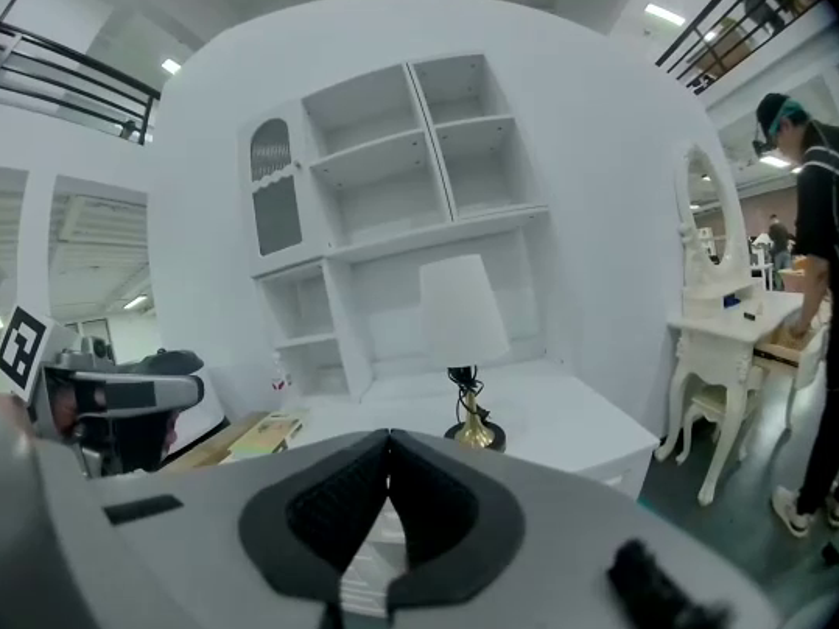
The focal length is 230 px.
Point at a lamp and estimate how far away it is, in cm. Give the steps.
Location: (458, 313)
Edge pixels: (439, 362), (508, 347)
Apparent size = √((508 − 439)² + (362 − 347)²) = 71 px
Physical size ≈ 11.9 cm
Depth = focal length × physical size ÷ apparent size = 230 × 11.9 ÷ 71 = 38.5 cm
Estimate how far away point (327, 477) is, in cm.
6.4
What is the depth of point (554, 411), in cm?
48.2
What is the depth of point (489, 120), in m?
0.58
